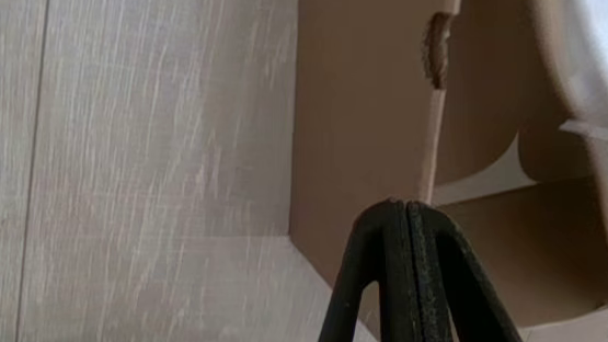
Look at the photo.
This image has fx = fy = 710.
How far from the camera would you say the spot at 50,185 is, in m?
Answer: Roughly 0.340 m.
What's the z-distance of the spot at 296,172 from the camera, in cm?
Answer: That's 38.5 cm.
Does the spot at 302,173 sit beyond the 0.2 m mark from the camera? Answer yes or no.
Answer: Yes
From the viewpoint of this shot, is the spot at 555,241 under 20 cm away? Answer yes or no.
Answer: No
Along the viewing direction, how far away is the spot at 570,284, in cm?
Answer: Approximately 38.6 cm.
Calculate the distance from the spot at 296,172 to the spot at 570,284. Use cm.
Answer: Looks like 16.4 cm.
